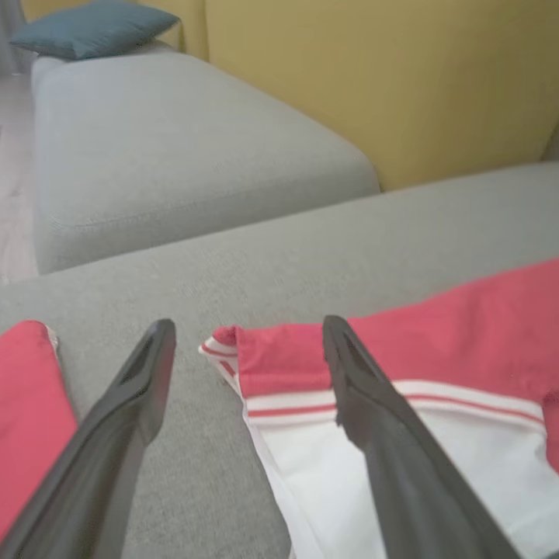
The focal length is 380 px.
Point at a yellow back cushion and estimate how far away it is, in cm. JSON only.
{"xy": [411, 77], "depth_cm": 57.9}
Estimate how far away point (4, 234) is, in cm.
110.1
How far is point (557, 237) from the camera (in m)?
0.366
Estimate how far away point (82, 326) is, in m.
0.296
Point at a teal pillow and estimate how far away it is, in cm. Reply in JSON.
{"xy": [92, 28], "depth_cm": 129.2}
